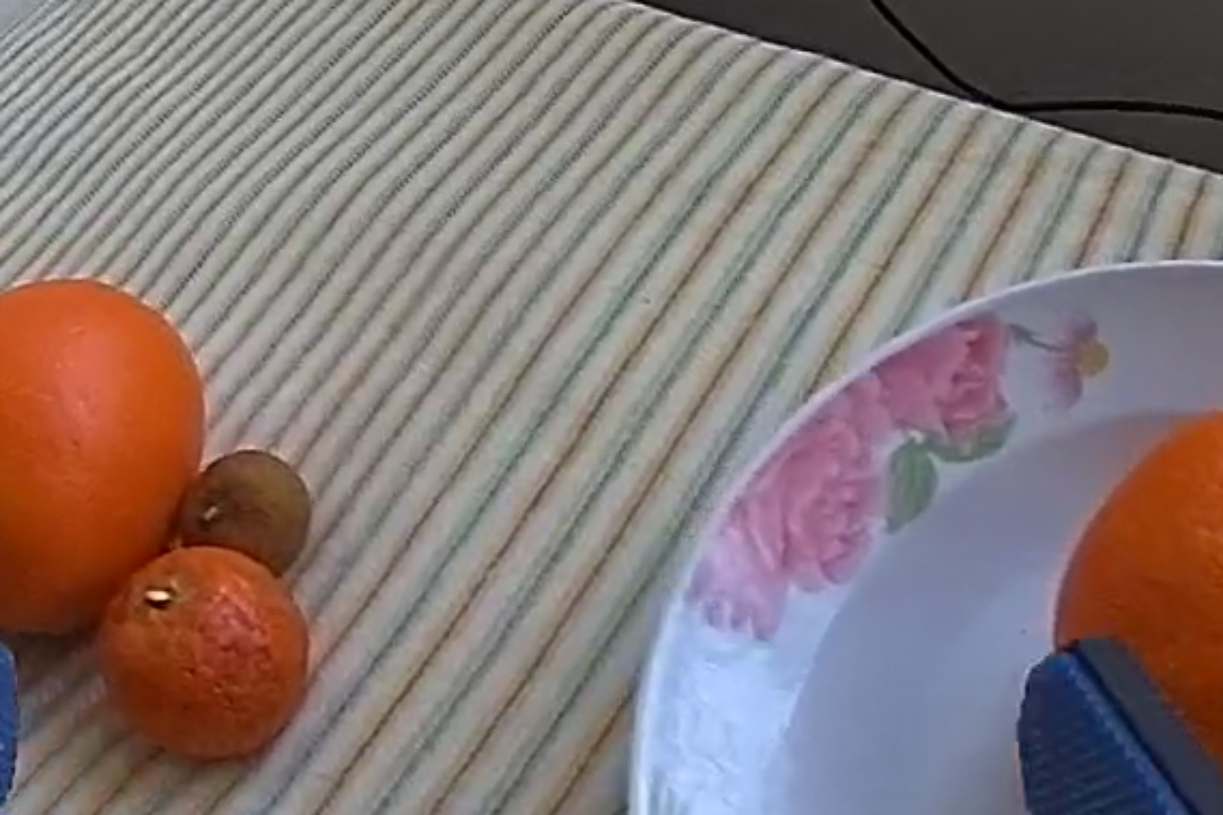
Splitting the image down the middle and listing items per half, on which half's list, right or left, does the small orange fruit at (205, 641) not appear? Format: JSON
Answer:
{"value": "right"}
If the two vertical halves of the frame changed places, would the small orange fruit at (205, 641) be found to the right of the centre line? Format: JSON
Answer:
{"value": "yes"}
